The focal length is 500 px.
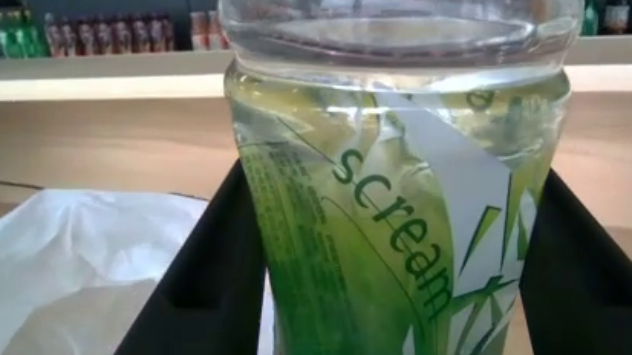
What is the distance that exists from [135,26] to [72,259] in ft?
5.15

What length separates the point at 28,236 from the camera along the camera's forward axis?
0.34 m

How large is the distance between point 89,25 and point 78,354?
1.69 m

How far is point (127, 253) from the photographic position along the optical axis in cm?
38.2

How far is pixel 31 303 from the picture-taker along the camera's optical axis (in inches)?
14.47

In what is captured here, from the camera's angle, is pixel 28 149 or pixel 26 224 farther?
pixel 28 149

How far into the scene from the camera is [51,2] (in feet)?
6.42

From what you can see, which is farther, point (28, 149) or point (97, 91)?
point (28, 149)

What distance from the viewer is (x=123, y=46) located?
179.6 centimetres

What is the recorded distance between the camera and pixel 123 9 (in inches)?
76.01

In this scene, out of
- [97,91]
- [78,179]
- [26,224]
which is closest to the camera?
[26,224]

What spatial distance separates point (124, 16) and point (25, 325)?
1.61m

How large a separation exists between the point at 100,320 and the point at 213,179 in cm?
20.6

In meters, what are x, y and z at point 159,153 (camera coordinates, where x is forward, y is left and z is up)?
(0.559, 0.167, 0.026)

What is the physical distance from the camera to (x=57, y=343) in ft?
1.22

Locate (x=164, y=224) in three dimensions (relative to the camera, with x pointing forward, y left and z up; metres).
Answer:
(0.385, 0.112, -0.035)

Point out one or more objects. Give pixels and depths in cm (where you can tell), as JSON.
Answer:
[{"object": "bag", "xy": [17, 300], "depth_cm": 35.6}, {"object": "bottle", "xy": [398, 207]}]

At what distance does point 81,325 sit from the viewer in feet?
1.26
